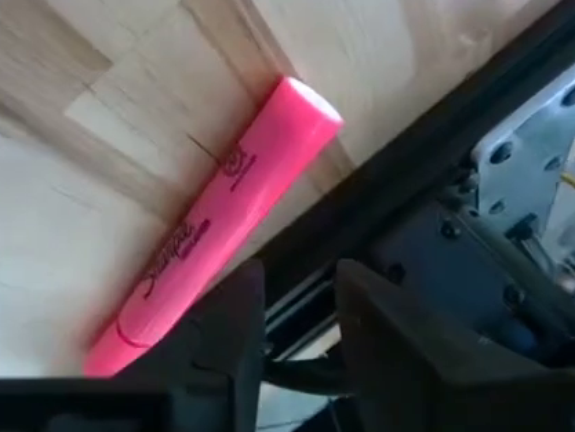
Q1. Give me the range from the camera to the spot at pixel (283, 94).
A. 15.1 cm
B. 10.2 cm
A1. B. 10.2 cm

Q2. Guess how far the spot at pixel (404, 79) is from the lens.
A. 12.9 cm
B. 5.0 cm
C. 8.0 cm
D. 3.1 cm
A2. A. 12.9 cm

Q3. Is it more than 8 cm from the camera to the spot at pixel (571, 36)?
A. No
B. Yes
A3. B. Yes

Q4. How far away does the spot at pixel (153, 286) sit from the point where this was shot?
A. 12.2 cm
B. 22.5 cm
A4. A. 12.2 cm

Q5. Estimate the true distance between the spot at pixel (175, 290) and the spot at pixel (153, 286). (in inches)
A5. 0.3 in.

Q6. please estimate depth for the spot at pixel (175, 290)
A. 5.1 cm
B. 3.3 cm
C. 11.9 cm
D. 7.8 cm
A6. C. 11.9 cm

